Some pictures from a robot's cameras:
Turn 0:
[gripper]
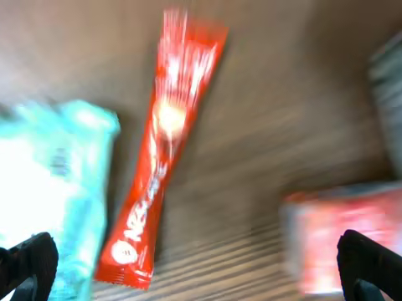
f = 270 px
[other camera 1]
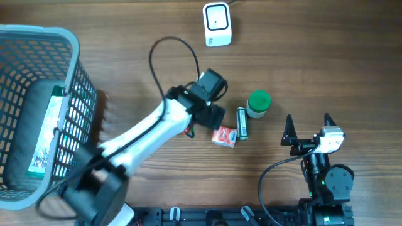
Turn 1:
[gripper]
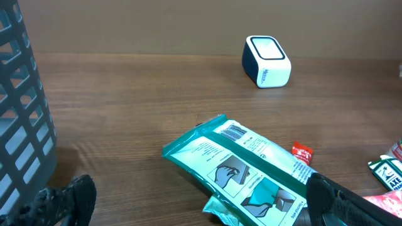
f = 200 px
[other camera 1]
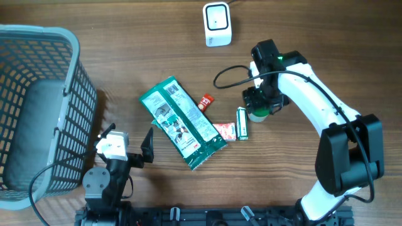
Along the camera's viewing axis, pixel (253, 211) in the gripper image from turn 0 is 17.1 cm out.
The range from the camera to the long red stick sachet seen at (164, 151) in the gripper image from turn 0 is 15.9 cm.
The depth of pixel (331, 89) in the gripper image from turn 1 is 52.0 cm.
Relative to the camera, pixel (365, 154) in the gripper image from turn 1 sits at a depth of 34.6 cm.
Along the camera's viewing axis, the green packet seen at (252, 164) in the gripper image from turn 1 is 25.4 cm out.
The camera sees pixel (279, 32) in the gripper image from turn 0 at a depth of 15.4 cm.
